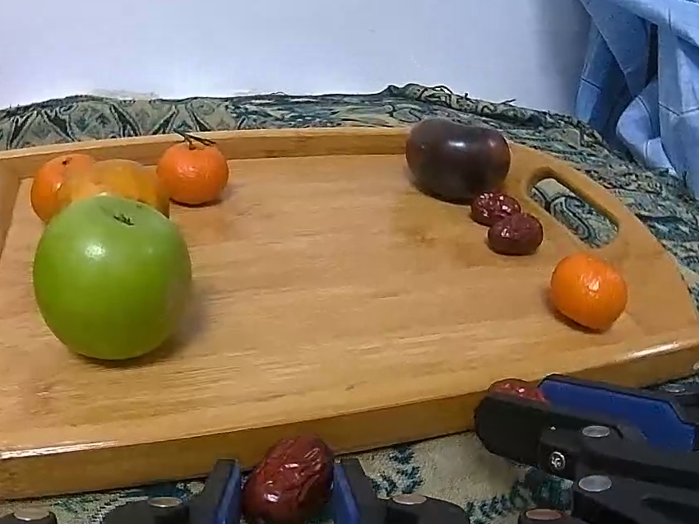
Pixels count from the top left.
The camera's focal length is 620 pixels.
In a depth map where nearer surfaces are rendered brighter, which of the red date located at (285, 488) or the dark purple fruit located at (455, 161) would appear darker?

The dark purple fruit.

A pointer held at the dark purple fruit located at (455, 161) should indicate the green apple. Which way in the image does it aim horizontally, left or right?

Left.

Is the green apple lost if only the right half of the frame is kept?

Yes.

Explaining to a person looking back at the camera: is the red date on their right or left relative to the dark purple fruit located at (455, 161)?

Right.

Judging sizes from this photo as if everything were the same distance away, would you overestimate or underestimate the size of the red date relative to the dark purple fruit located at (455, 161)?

Overestimate.

